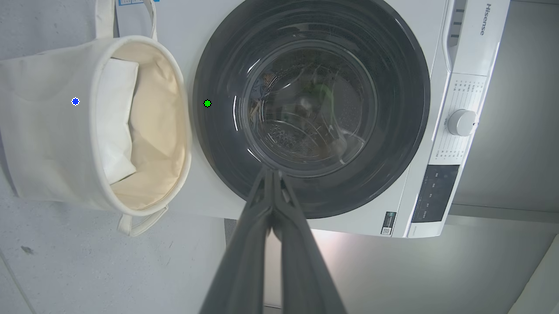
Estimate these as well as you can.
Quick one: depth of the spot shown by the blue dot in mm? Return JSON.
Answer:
{"estimate_mm": 234}
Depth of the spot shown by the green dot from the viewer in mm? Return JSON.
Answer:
{"estimate_mm": 437}
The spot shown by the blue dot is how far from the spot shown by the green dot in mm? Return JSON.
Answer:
{"estimate_mm": 224}
